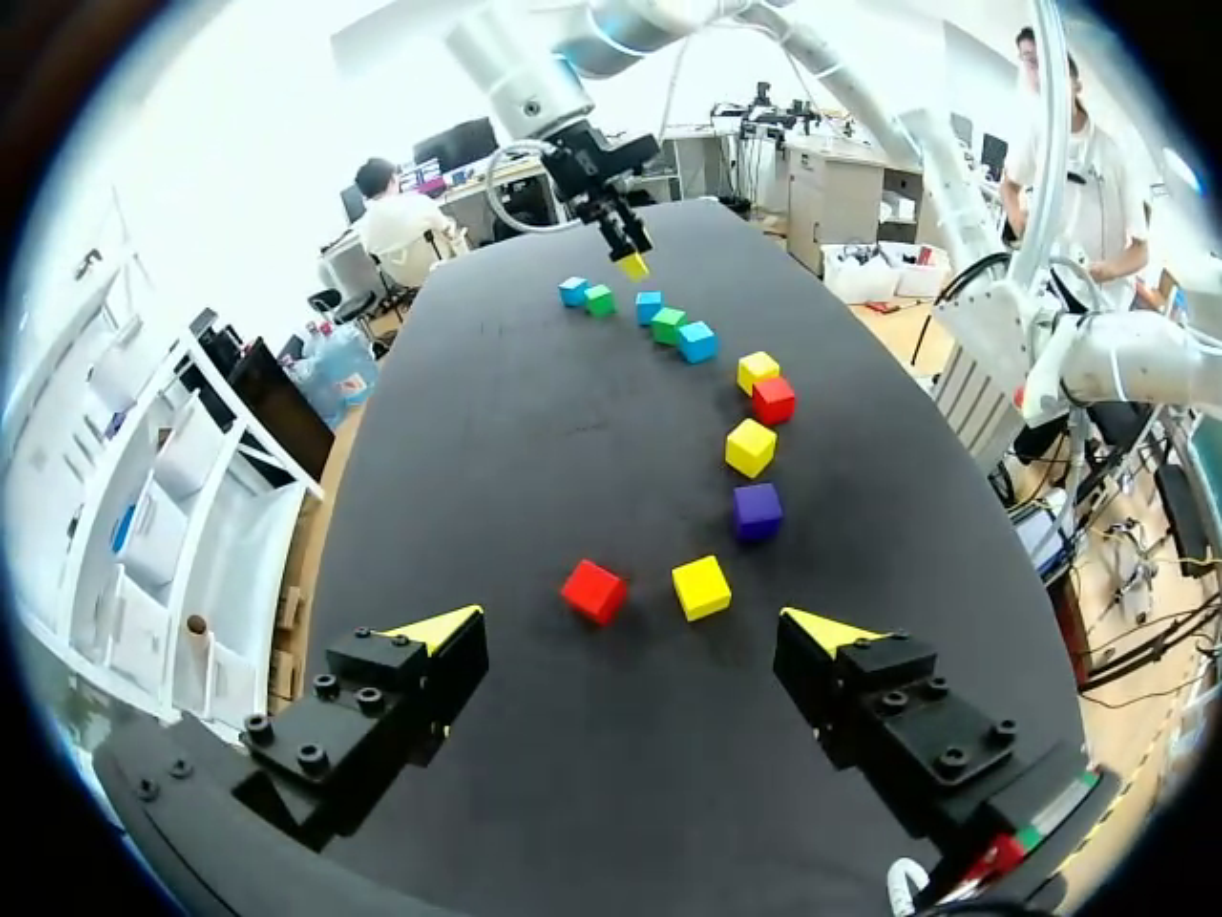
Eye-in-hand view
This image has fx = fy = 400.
If an editor dragged the two together until they overlapped, respecting occlusion by depth, which of the small light blue cube at (697, 342) or the red cube at (592, 591) would get covered?
the small light blue cube
Pulled directly away from the camera, would the small light blue cube at (697, 342) lead the way ahead of the yellow cube at (701, 587)?
yes
Viewing this photo on a small screen that starts at the top and scrolls down, which of the small light blue cube at (697, 342) or the yellow cube at (701, 587) comes into view first?
the small light blue cube
